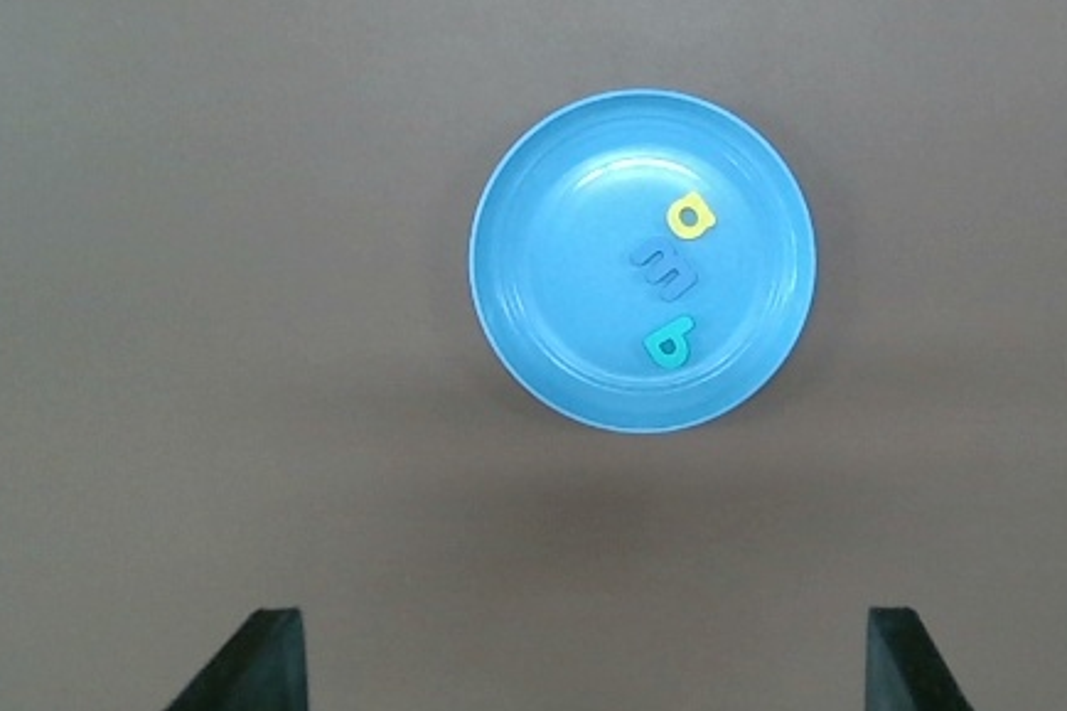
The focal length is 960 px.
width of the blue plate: 8in.
